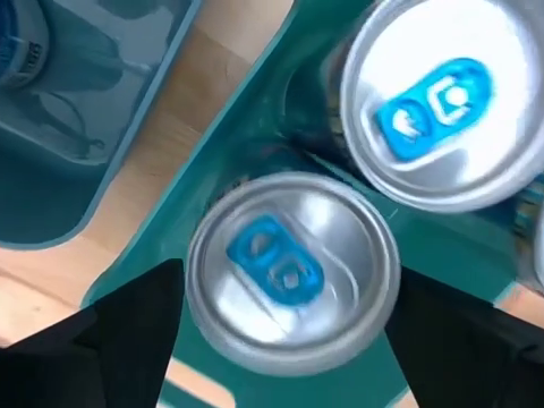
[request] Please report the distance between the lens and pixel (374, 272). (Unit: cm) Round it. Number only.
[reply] 9
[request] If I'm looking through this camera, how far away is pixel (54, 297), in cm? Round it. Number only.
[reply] 23
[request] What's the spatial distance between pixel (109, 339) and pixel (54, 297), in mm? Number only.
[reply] 209
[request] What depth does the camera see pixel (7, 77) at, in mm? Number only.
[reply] 163
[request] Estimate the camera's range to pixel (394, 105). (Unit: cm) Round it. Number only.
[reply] 8
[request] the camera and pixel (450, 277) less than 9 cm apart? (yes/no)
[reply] no
